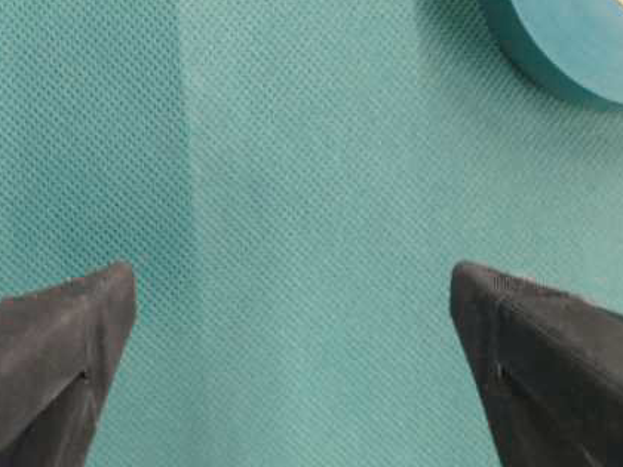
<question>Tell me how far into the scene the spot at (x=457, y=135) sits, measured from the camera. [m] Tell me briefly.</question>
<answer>Somewhere near 0.212 m.</answer>
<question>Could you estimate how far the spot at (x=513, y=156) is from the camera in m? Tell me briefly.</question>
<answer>Somewhere near 0.215 m.</answer>
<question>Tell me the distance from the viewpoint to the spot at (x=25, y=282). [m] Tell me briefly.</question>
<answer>0.198 m, roughly.</answer>
